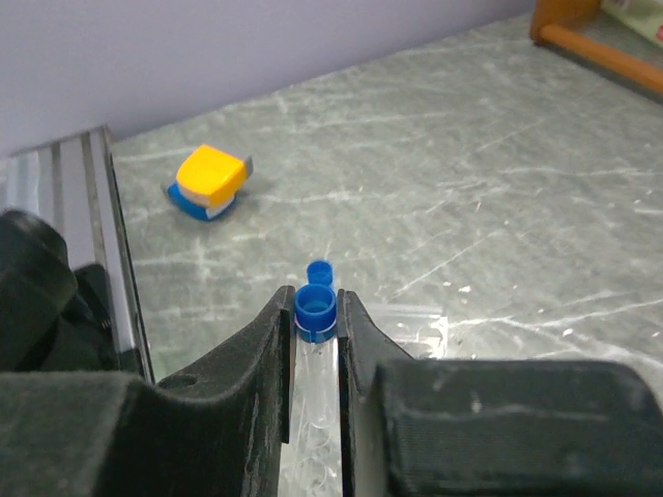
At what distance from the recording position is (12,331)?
7.14 inches

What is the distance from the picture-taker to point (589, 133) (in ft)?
1.308

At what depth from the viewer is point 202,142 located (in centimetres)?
44.3

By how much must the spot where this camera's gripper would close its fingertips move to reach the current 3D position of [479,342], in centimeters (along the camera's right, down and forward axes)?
(9.7, 4.1, 13.2)

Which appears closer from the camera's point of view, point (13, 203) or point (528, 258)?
point (528, 258)

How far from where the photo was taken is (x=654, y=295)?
291mm

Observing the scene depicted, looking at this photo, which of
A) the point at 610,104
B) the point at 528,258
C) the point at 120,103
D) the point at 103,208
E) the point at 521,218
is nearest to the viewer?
the point at 528,258

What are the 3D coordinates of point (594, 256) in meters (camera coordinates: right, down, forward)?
(0.186, 0.005, 0.314)

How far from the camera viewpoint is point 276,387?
9.3 cm

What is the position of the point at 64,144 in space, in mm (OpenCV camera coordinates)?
(-272, -106, 457)

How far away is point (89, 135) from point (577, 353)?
1.572ft

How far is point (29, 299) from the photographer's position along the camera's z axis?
0.185 metres

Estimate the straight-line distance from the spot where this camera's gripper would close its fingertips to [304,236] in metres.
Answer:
0.205

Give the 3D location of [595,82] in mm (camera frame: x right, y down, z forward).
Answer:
(267, -169, 448)

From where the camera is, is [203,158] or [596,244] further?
[203,158]

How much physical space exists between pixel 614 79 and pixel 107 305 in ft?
1.661

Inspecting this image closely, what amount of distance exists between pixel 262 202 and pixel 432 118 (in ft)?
0.612

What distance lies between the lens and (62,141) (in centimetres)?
46.0

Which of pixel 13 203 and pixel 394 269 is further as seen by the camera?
pixel 13 203

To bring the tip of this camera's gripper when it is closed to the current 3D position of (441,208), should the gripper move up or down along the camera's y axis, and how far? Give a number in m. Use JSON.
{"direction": "up", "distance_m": 0.050}

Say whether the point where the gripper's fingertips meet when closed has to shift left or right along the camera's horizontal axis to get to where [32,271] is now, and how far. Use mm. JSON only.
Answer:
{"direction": "left", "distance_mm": 120}

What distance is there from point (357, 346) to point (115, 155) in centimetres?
42.6

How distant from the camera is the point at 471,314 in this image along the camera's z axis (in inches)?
11.58

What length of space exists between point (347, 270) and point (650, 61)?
0.397 meters

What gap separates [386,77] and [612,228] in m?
0.278

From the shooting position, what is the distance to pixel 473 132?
416 millimetres

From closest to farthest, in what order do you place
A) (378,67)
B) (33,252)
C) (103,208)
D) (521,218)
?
(33,252) → (521,218) → (103,208) → (378,67)
